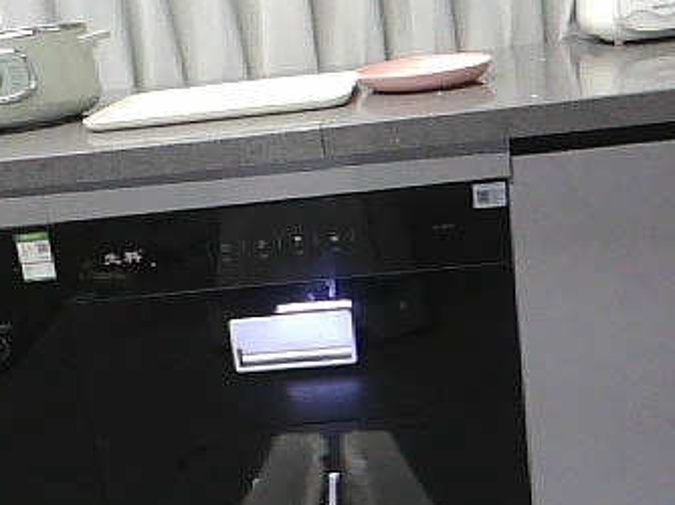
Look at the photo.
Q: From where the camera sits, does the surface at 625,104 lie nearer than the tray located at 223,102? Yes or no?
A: Yes
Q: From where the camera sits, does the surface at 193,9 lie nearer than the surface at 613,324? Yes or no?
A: No
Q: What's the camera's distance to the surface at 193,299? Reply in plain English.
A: 4.3 ft or so.
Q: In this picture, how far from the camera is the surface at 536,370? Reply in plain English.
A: The camera is 4.3 ft from the surface at 536,370.
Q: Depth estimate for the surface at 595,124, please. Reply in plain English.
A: Somewhere near 3.9 ft.
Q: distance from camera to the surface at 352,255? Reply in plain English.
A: Roughly 4.2 ft from the viewpoint.
